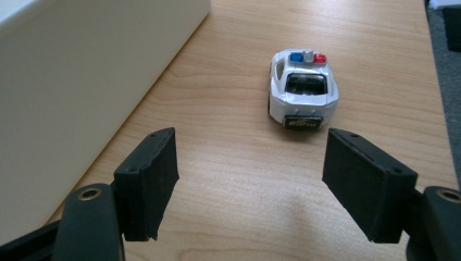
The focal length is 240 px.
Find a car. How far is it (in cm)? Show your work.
Location: (302, 89)
Opposite edges: (301, 129), (306, 49)
Size in pixels = √((306 − 301)² + (129 − 49)²) = 80 px
Real size ≈ 4.7 cm
Distance from the camera = focal length × real size ÷ size in pixels = 240 × 4.7 ÷ 80 = 14.1 cm
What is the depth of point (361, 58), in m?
0.186
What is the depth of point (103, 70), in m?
0.129
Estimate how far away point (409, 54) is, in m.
0.183
